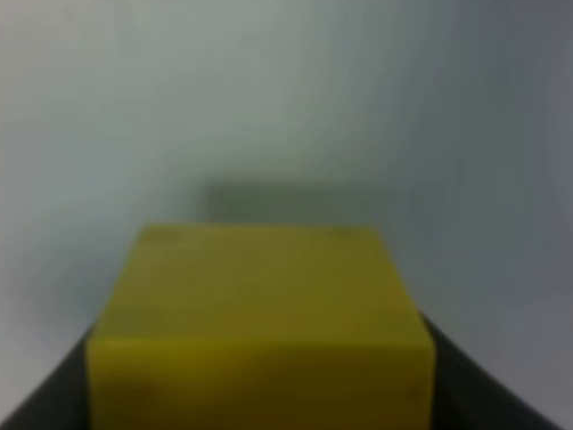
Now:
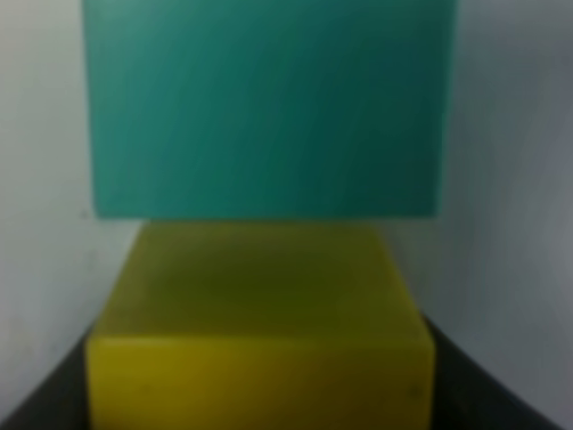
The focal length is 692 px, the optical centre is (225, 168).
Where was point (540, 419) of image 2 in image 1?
on the gripper
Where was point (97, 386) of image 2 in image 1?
moved
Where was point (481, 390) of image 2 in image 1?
on the gripper
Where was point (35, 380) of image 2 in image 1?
on the gripper
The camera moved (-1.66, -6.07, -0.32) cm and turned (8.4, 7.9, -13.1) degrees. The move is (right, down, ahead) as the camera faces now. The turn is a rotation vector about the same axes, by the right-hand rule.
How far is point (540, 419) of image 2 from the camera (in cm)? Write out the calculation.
In image 1: it moves with the camera, so can't triangulate
Depth ≈ 9.4 cm
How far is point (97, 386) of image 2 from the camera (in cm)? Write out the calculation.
In image 1: it moved, so can't triangulate
Depth ≈ 9.3 cm
